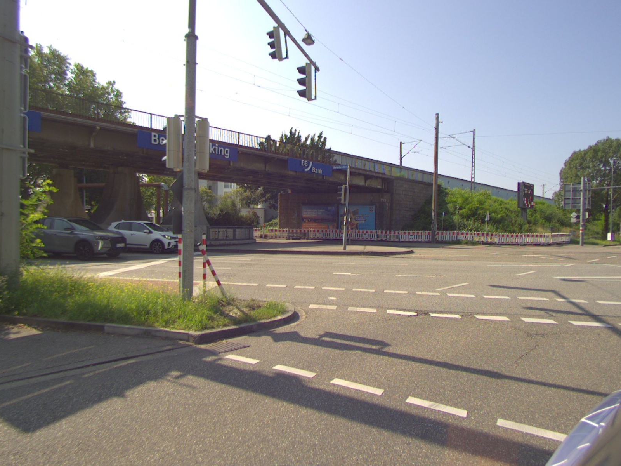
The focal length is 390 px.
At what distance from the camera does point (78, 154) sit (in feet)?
74.4

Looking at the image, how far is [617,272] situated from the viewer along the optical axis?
12661mm

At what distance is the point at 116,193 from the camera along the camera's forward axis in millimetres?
23518

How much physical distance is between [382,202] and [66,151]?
27370 millimetres

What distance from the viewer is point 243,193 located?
47.8 m

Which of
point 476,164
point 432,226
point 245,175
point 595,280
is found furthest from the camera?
point 476,164

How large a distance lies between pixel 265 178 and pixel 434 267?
21.8 m

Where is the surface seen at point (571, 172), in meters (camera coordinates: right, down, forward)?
(34.34, -7.67, 53.26)

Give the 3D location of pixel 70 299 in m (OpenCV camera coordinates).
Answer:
(-3.86, 1.03, 5.97)

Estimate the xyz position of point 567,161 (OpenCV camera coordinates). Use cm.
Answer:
(3451, -932, 5428)

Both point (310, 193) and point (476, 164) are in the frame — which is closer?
point (310, 193)

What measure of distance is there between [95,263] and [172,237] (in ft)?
16.3

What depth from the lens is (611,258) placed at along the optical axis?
17.6m

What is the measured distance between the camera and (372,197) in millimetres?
38911

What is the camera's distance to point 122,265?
12.6 m

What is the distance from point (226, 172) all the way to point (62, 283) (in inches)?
959

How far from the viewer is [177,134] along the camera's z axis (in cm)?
622

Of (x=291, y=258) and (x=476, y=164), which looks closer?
(x=291, y=258)

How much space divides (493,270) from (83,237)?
48.1ft

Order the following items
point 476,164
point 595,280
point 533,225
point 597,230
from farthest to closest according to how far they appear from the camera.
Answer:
point 597,230 → point 476,164 → point 533,225 → point 595,280

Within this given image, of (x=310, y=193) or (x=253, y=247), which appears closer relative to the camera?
(x=253, y=247)

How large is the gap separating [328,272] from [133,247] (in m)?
10.6

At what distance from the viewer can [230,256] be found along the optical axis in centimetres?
1652
